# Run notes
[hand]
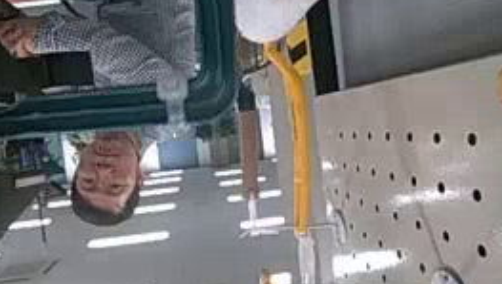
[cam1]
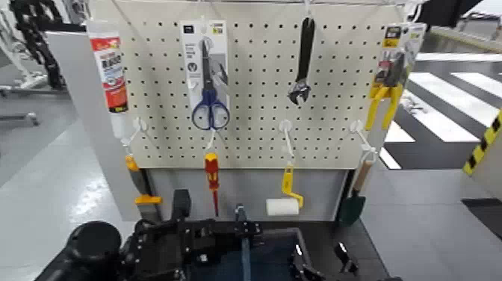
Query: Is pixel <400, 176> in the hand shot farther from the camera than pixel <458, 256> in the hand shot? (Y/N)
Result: Y
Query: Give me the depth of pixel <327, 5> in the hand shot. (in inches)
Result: 17.8 in from the camera.
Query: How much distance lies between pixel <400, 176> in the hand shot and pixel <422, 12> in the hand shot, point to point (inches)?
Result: 4.6 in
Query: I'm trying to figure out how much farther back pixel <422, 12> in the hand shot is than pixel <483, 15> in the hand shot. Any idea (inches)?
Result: Pixel <422, 12> in the hand shot is farther by 2.2 in.
